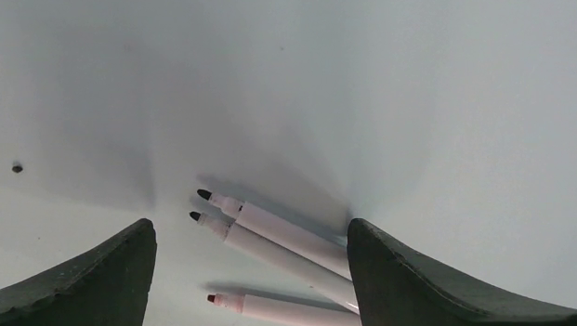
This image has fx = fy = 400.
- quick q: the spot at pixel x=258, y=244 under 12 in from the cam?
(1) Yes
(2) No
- 1
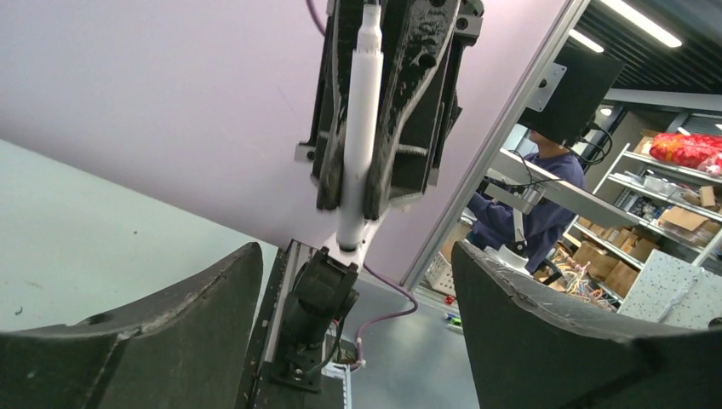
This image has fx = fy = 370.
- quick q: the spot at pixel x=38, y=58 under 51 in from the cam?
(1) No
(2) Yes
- 2
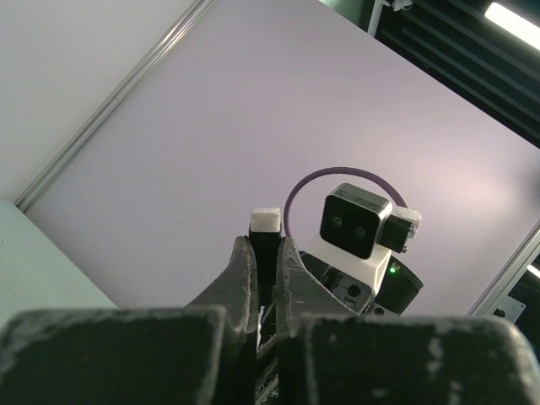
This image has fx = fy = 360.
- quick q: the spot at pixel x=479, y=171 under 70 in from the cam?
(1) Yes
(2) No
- 1
